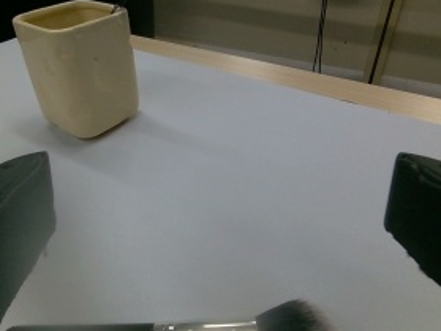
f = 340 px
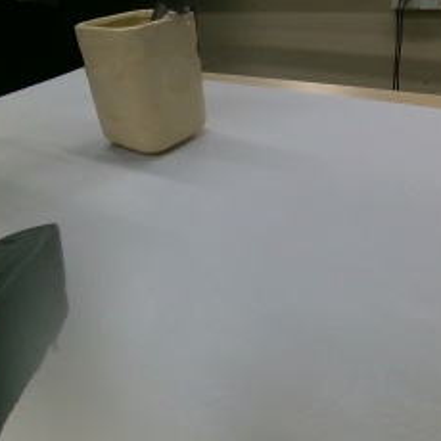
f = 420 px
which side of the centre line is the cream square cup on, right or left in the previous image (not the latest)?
left
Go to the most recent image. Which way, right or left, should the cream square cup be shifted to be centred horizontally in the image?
right
